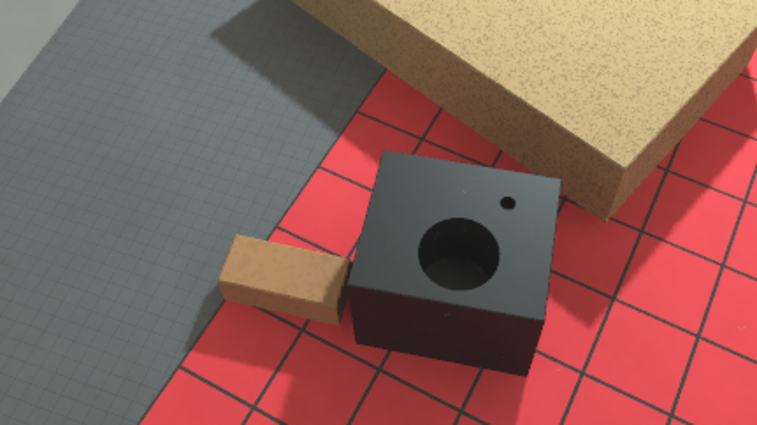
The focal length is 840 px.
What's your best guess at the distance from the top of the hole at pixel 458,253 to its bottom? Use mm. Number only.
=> 37
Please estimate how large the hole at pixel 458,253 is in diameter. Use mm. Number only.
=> 34
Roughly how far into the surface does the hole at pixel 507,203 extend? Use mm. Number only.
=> 8
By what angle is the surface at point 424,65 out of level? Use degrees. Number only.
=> 90
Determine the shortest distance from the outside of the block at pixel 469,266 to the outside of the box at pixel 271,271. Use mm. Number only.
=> 9
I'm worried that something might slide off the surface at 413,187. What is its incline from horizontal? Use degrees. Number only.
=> 0
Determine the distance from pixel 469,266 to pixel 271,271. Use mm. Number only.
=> 93
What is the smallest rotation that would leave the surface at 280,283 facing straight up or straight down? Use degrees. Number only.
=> 1
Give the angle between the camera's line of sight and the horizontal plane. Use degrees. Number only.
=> 60
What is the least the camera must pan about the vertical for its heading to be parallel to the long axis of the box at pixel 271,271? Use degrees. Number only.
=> 72
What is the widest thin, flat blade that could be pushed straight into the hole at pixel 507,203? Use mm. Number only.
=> 7
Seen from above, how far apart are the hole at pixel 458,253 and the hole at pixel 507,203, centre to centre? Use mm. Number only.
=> 33
